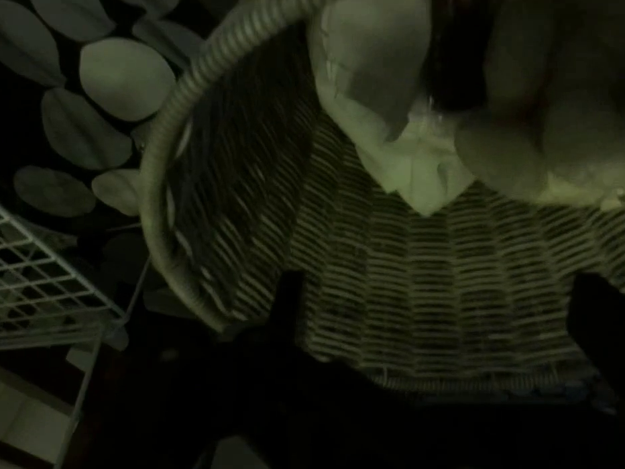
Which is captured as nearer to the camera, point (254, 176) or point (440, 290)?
point (254, 176)

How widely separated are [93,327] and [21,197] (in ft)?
0.659

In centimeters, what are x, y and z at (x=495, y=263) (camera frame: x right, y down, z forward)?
(12.9, 2.0, 34.0)

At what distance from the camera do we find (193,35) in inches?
16.90

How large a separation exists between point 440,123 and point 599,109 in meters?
0.090

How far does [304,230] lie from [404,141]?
0.089 meters

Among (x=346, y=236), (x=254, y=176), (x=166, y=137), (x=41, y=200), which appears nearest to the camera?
(x=166, y=137)

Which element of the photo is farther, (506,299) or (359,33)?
(506,299)

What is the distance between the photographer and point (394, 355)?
1.044 ft

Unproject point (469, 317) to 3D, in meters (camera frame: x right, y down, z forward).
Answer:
(0.106, 0.056, 0.328)

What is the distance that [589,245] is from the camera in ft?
1.010

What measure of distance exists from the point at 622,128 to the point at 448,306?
0.509 ft

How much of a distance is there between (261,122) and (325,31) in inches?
2.56

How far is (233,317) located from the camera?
0.868ft

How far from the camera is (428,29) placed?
25.4 cm

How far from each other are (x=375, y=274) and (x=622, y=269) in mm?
154

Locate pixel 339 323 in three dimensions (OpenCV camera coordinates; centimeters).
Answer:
(1.8, 5.9, 32.1)

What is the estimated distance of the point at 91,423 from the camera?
101.7 cm

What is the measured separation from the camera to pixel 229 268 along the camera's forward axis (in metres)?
0.264

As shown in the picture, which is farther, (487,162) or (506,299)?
(506,299)

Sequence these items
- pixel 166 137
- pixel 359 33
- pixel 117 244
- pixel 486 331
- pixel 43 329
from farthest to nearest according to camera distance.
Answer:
pixel 117 244 > pixel 43 329 > pixel 486 331 > pixel 359 33 > pixel 166 137

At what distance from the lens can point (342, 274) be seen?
0.339m

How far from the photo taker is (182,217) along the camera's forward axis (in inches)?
8.71
